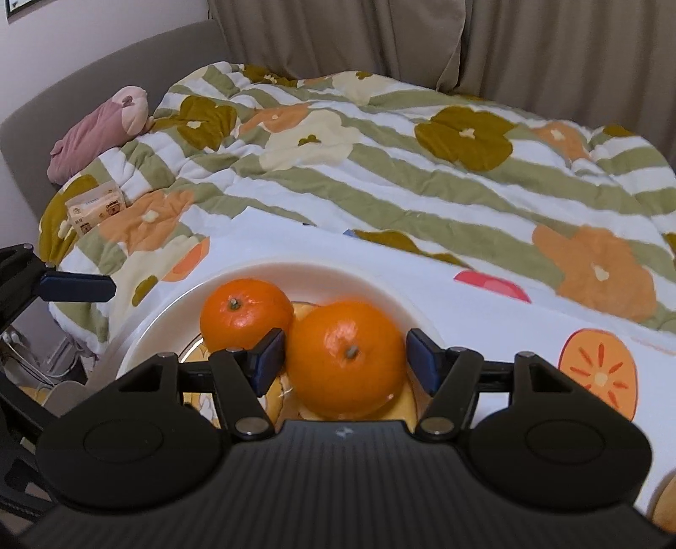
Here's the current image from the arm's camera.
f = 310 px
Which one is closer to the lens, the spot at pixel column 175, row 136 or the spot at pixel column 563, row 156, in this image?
In the comparison between the spot at pixel column 175, row 136 and the spot at pixel column 563, row 156, the closer to the camera is the spot at pixel column 563, row 156.
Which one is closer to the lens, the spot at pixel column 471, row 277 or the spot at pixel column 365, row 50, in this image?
In the comparison between the spot at pixel column 471, row 277 and the spot at pixel column 365, row 50, the closer to the camera is the spot at pixel column 471, row 277.
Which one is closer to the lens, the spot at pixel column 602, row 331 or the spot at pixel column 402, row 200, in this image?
In the comparison between the spot at pixel column 602, row 331 and the spot at pixel column 402, row 200, the closer to the camera is the spot at pixel column 602, row 331.
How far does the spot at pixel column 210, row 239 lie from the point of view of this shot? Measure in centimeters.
Relative to the camera, the spot at pixel column 210, row 239 sits at a depth of 28.0 centimeters.
